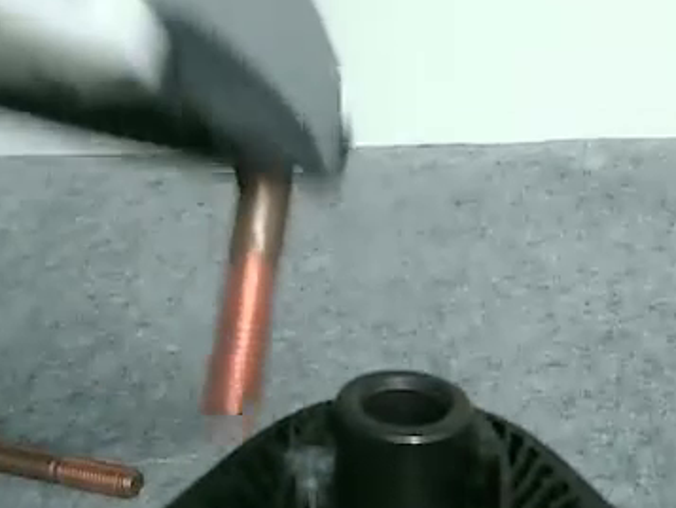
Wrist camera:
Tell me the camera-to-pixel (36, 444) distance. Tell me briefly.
It's about 31.5 cm away.

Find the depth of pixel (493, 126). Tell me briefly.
Approximately 44.9 cm.

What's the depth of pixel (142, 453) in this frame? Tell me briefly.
Looks like 29.9 cm.

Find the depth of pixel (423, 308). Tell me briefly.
Around 33.9 cm.

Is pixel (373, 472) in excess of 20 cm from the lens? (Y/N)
N

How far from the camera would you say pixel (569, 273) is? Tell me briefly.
Maybe 33.9 cm.

